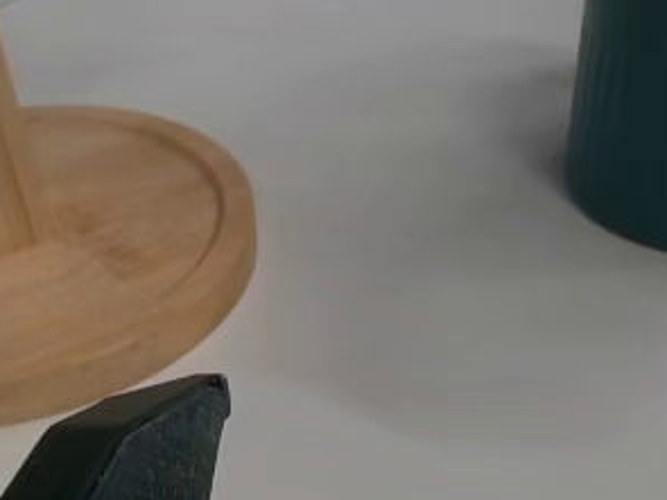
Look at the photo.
<question>distance from camera to the point at column 338, row 261? Answer in a sentence.</question>
<answer>Looking through the camera, the point at column 338, row 261 is about 248 millimetres away.</answer>
<question>The point at column 10, row 114 vs the point at column 32, row 498, which is nearer the lens? Answer in a sentence.</question>
<answer>From the camera's viewpoint, the closer of the point at column 10, row 114 and the point at column 32, row 498 is the point at column 32, row 498.</answer>
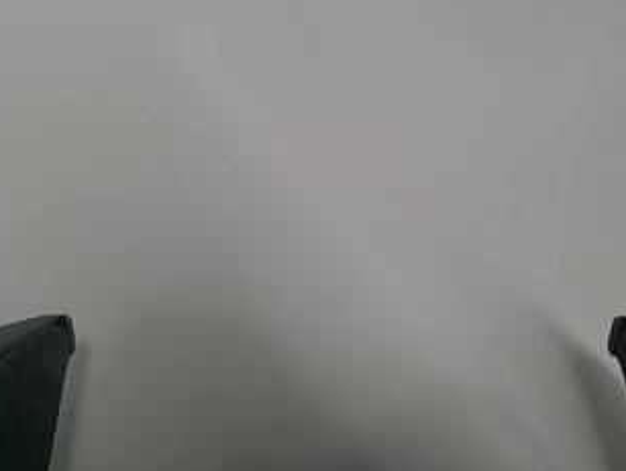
<question>distance from camera to the point at column 278, row 339? Answer in a sentence.</question>
<answer>Looking through the camera, the point at column 278, row 339 is about 116 millimetres away.</answer>
<question>The point at column 194, row 396 vs the point at column 13, row 363, which is nearer the lens? Answer in a sentence.</question>
<answer>From the camera's viewpoint, the closer of the point at column 194, row 396 and the point at column 13, row 363 is the point at column 13, row 363.</answer>
